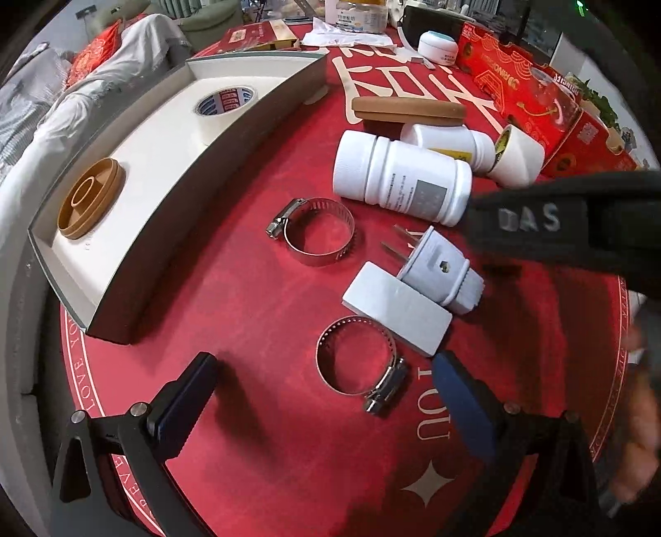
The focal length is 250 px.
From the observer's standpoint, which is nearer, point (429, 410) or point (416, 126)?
point (429, 410)

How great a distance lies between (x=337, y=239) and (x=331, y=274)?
2.0cm

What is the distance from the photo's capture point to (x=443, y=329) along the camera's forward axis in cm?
10.5

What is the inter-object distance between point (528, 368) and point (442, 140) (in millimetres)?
142

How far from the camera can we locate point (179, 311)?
0.389 ft

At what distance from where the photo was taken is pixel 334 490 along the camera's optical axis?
8.8cm

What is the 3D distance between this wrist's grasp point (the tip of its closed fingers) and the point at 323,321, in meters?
0.021

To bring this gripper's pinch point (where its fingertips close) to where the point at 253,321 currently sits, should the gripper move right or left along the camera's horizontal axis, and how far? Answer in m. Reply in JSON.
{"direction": "left", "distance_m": 0.034}

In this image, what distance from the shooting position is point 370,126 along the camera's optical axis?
17.0cm

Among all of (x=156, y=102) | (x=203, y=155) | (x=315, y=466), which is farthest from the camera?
(x=156, y=102)

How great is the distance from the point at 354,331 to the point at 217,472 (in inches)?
3.90

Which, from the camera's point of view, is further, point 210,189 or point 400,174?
point 210,189

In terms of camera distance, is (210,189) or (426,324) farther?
(210,189)

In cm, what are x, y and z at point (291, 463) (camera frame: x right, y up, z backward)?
(-1.5, -8.2, -9.3)

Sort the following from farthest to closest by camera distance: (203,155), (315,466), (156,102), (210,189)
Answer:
(156,102)
(210,189)
(203,155)
(315,466)

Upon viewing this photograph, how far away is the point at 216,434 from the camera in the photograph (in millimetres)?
97

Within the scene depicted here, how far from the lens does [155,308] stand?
11.9 centimetres

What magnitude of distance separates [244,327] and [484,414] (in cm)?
10.7

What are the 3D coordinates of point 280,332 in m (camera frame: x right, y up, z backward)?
(-0.021, -0.023, -0.115)

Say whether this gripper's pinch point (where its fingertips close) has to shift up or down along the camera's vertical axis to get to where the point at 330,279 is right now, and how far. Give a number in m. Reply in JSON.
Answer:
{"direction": "up", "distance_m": 0.036}

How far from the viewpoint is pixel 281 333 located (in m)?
0.115

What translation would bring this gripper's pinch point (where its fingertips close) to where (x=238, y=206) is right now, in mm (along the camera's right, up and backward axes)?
(-51, 80, -11)

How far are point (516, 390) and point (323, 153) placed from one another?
0.625 ft

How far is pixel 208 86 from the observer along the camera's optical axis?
21.1 centimetres

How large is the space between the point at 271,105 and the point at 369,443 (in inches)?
8.32

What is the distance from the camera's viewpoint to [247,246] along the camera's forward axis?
132mm

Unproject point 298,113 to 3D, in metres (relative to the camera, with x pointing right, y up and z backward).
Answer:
(-0.022, 0.140, -0.178)
